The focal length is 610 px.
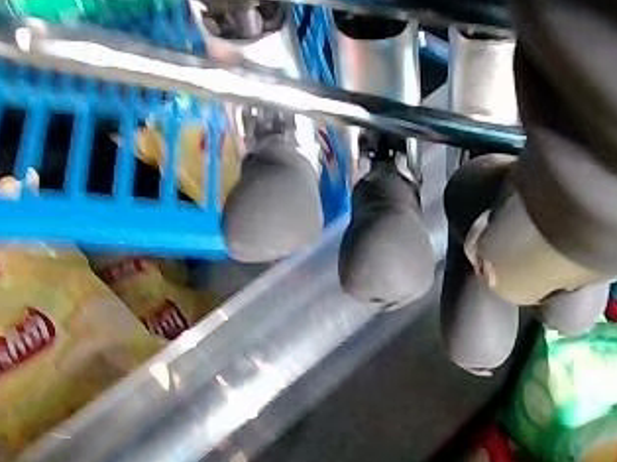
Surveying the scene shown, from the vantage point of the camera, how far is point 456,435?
416mm

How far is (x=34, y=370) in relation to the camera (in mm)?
473

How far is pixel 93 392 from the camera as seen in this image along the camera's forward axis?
1.566ft

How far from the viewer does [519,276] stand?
0.099 m

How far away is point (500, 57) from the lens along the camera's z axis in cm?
12.0

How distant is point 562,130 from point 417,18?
0.136ft

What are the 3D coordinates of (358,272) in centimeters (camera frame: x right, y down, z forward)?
(1.0, 0.8, 11.6)

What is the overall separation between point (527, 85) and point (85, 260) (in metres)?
0.511

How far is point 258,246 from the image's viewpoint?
0.406 ft

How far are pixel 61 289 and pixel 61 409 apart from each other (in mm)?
97

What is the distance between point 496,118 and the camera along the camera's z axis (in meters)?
0.127

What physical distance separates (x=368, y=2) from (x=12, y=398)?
454 millimetres

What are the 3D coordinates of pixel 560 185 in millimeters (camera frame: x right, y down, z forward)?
(30, -5, 70)

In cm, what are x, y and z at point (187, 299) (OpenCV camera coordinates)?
(-11.3, 6.6, 59.5)

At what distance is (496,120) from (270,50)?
4.7 cm

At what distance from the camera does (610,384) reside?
0.380 m

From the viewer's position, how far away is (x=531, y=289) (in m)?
0.103
